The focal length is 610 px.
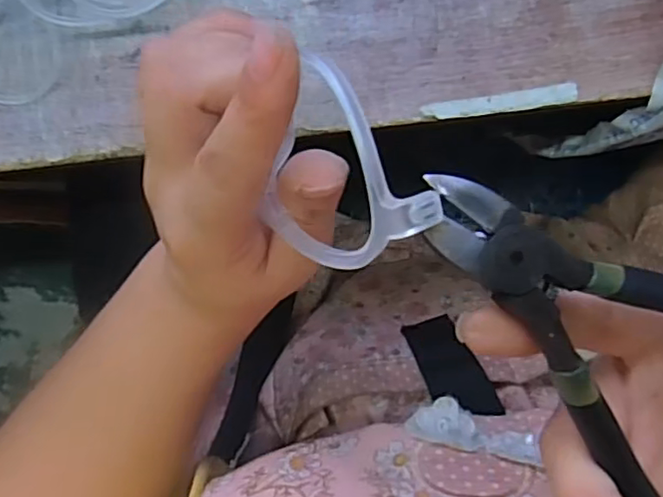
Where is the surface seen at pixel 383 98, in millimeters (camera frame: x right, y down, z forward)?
(27, -76, 298)

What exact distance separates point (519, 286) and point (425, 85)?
18.8cm

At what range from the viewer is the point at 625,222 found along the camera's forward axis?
0.49 meters

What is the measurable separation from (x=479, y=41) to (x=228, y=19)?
15.0 cm

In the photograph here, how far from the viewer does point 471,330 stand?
13.9 cm

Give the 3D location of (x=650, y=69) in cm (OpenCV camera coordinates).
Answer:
(15.9, -8.9, 27.6)

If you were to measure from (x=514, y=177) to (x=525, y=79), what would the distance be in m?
0.64

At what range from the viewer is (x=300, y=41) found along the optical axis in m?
0.30

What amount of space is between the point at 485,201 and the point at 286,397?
0.896ft

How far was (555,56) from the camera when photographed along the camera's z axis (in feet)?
0.93

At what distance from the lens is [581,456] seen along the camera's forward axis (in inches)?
5.72

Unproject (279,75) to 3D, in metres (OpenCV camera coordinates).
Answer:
(-0.011, -0.037, 0.129)

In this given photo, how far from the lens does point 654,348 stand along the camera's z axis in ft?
0.53

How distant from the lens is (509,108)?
290 mm

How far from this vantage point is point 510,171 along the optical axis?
89.9cm

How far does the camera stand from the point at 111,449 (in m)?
0.28
